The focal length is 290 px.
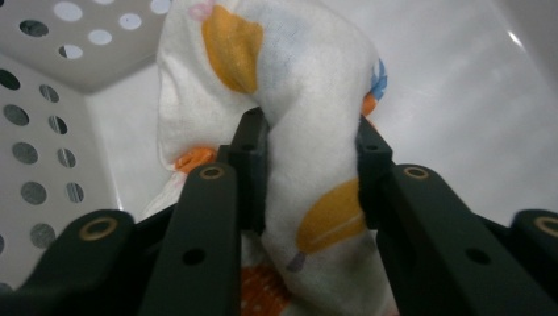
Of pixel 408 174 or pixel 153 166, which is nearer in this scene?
pixel 408 174

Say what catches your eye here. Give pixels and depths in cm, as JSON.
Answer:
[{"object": "cloth", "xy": [290, 99], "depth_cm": 8.6}]

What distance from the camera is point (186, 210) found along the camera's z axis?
0.065 m

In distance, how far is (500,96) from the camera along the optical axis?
11.4 cm

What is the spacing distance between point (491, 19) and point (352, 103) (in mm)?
85

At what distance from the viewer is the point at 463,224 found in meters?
0.060

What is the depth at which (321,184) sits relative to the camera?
0.265 ft

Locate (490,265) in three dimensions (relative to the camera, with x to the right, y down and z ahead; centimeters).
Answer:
(3.8, 1.9, 5.1)

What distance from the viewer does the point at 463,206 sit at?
2.59 inches

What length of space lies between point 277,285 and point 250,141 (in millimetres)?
47

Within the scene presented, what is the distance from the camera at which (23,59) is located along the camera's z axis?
0.112 meters

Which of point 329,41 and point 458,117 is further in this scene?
point 458,117

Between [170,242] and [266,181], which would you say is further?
[266,181]

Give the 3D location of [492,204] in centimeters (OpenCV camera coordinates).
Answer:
(8.3, 1.8, 11.0)

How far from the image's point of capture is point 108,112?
0.138 m

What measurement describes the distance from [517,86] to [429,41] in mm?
39

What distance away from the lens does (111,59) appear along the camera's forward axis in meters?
0.131
